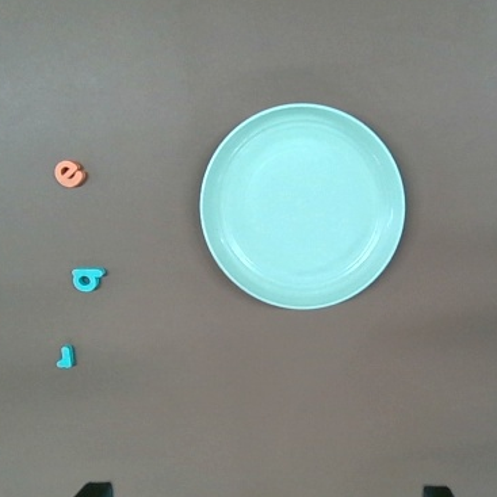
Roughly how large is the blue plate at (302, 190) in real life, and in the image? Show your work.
True size ≈ 19.7 cm
Edges: (302, 104), (302, 308)
Size in the image = 308 - 104 = 204 px
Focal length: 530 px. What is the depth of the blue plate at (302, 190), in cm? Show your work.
Distance from the camera = focal length * true size / size in the image = 530 * 19.7 / 204 = 51.2 cm
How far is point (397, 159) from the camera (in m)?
0.518
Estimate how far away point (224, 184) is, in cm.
51.3
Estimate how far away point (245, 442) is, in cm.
61.7
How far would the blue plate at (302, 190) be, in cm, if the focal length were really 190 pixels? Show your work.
Distance from the camera = focal length * true size / size in the image = 190 * 19.7 / 204 = 18.3 cm
